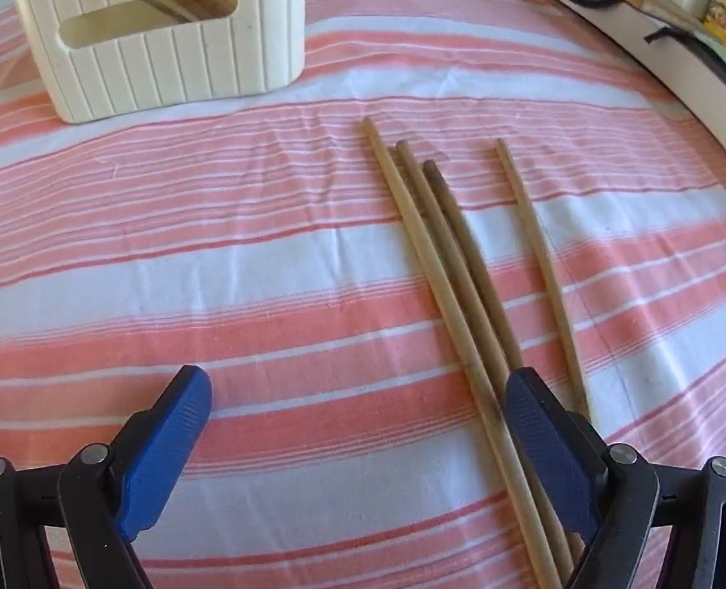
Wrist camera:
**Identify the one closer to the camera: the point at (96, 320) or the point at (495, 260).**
The point at (96, 320)

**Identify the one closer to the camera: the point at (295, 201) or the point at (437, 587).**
The point at (437, 587)

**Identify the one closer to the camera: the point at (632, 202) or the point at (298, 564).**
The point at (298, 564)

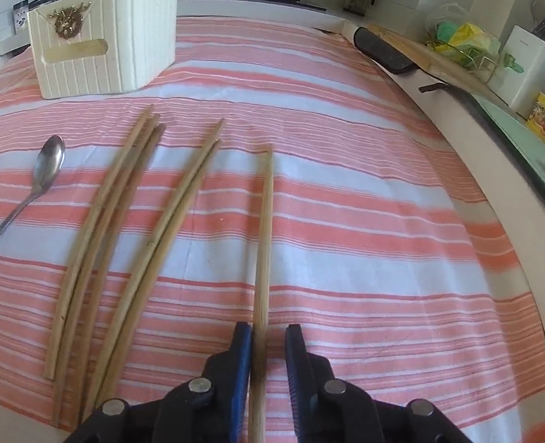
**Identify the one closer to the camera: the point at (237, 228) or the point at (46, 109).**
The point at (237, 228)

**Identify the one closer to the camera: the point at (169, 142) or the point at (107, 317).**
The point at (107, 317)

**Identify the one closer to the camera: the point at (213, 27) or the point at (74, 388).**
The point at (74, 388)

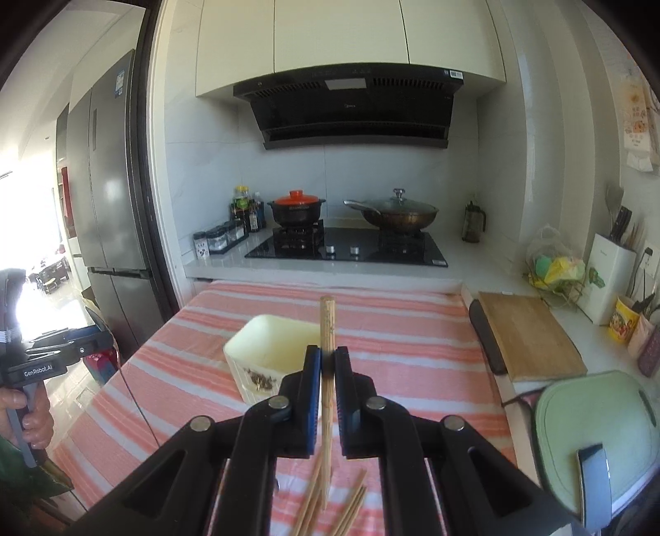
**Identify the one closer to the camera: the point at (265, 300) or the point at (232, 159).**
The point at (265, 300)

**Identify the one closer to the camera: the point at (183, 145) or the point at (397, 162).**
The point at (183, 145)

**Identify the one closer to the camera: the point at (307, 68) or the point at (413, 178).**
The point at (307, 68)

